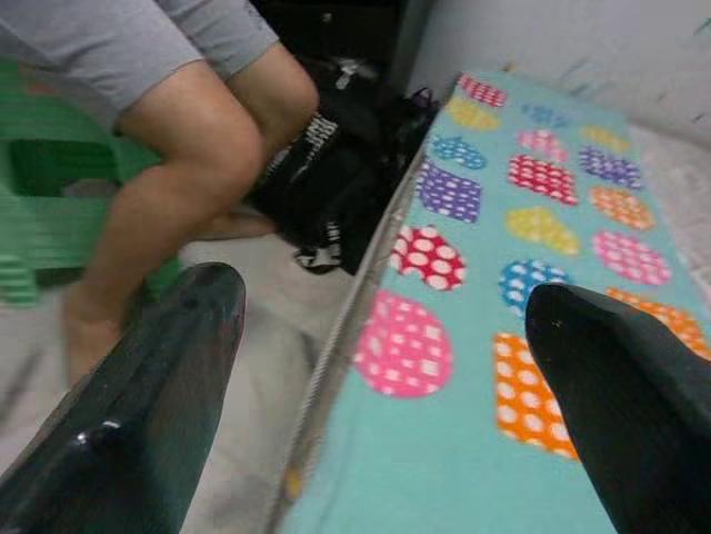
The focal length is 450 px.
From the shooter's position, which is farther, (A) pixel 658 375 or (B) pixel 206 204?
(B) pixel 206 204

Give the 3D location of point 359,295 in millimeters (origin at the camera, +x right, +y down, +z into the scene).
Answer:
(-2, 37, 591)

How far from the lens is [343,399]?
1.402 ft

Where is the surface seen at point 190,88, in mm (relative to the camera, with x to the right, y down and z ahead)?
(-214, -223, 564)

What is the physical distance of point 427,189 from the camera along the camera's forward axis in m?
0.740

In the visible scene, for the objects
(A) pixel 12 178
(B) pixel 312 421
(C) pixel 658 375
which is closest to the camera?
(C) pixel 658 375

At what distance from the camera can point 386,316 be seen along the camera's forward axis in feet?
1.706

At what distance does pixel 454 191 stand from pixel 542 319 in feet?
2.261

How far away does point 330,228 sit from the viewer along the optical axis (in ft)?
3.778

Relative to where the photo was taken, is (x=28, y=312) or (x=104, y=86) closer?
(x=104, y=86)

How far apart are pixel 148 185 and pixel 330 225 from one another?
0.581m

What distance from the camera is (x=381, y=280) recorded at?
0.556 m

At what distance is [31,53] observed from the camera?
1.749 feet

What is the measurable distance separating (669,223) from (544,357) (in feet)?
3.127

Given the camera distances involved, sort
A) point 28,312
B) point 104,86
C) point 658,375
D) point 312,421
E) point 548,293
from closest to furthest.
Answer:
point 658,375
point 548,293
point 312,421
point 104,86
point 28,312

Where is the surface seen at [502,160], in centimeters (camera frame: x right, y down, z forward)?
(27.6, -20.7, 88.4)

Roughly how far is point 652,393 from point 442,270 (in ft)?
1.791

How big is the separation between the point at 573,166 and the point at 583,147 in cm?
12.0

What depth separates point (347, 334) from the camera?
0.521 metres

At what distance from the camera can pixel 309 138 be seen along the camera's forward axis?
1110 millimetres

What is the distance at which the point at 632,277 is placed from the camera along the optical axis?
2.289ft

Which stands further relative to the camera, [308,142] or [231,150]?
[308,142]

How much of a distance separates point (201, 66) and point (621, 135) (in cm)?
104.6
